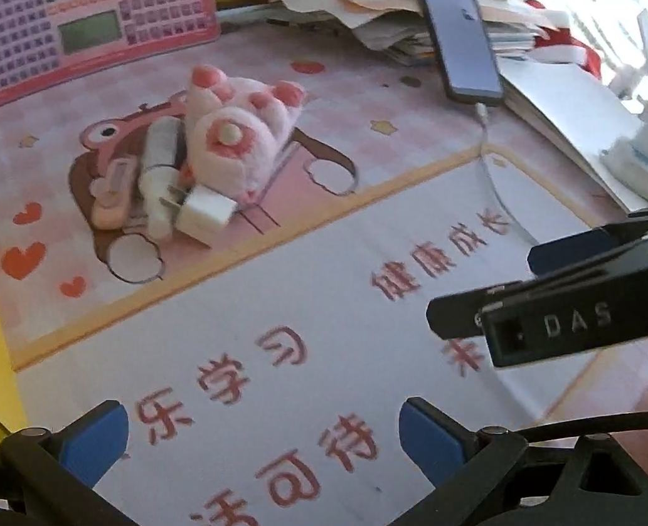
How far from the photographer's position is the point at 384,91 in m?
0.467

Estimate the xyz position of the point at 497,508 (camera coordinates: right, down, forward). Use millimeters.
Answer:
(33, 44, 74)

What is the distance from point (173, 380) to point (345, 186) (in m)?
0.195

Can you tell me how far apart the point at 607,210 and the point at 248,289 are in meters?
0.343

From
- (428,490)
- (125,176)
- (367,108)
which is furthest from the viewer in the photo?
(367,108)

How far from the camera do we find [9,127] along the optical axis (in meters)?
0.373

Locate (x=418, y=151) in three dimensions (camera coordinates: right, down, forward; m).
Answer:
(0.084, -0.097, 0.397)

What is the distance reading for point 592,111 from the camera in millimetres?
496

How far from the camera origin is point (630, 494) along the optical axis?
6.6 centimetres

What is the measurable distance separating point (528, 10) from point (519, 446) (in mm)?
619

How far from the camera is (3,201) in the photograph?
0.302m

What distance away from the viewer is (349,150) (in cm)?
38.5

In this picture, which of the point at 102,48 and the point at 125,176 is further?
the point at 102,48

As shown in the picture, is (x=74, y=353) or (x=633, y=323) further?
(x=74, y=353)

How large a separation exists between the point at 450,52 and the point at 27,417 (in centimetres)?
48.5

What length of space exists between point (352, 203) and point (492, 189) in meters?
0.130

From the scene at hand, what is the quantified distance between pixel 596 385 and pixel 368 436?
0.159 metres

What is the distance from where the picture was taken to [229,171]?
277mm

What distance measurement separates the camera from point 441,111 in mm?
455

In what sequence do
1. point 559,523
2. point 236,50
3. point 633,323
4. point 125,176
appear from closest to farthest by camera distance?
point 559,523, point 633,323, point 125,176, point 236,50

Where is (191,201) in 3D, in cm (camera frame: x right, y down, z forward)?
(-7.9, -3.7, 27.1)

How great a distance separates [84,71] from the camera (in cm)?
44.4

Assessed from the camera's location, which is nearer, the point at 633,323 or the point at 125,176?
the point at 633,323
